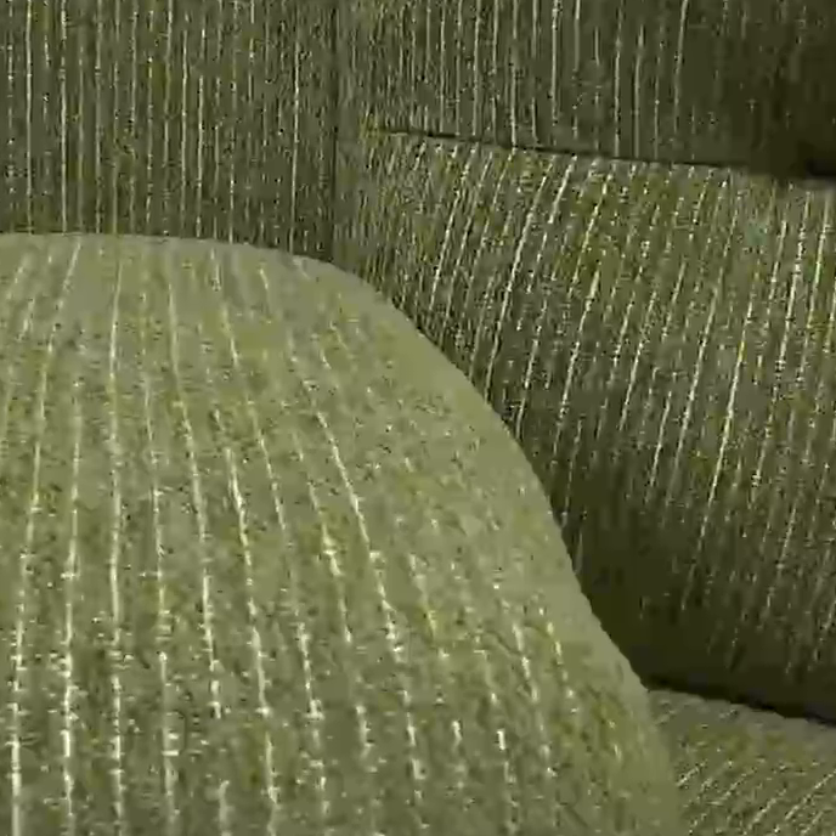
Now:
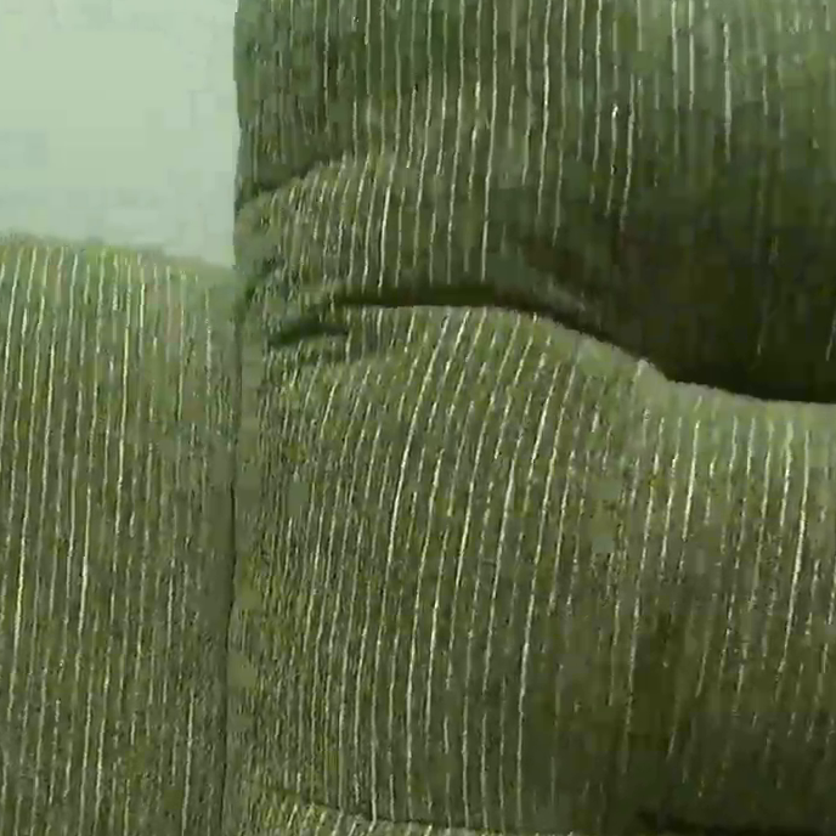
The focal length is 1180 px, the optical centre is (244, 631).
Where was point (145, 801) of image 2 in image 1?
[250, 169]
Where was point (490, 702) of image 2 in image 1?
[648, 4]
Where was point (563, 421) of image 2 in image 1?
out of view
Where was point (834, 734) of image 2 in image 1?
out of view
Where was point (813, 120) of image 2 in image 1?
out of view
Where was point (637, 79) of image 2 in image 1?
out of view
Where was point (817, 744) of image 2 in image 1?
out of view
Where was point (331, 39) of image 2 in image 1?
out of view
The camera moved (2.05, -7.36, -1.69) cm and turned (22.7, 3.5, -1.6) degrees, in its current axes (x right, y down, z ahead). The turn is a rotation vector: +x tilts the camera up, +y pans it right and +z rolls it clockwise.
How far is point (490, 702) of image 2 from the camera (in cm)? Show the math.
Same point in image 1: (648, 4)
Lens distortion: too large to triangulate
Depth by eye ≈ 48.0 cm
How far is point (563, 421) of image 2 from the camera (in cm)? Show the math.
Same point in image 1: out of view, so can't triangulate
Depth by eye ≈ 48.8 cm
